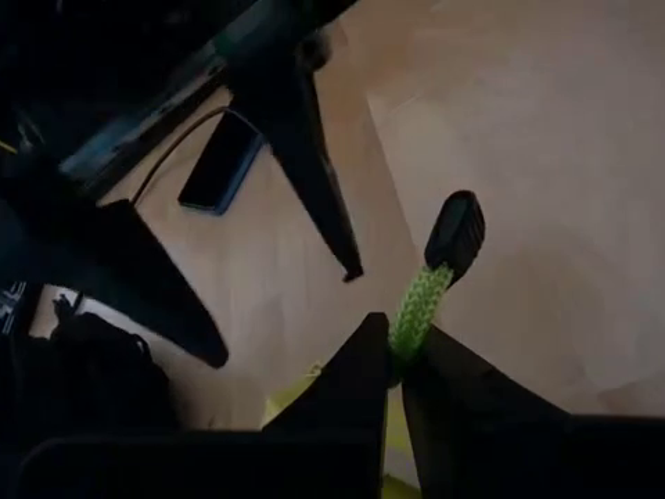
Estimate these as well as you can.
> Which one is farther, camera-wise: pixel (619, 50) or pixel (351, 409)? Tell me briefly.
Pixel (619, 50) is the more distant one.
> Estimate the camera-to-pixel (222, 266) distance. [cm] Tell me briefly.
Approximately 31.5 centimeters.
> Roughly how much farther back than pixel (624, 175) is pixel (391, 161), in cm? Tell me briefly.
by 8.6 centimeters
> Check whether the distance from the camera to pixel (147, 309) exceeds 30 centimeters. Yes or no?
no
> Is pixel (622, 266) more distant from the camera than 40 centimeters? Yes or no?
no
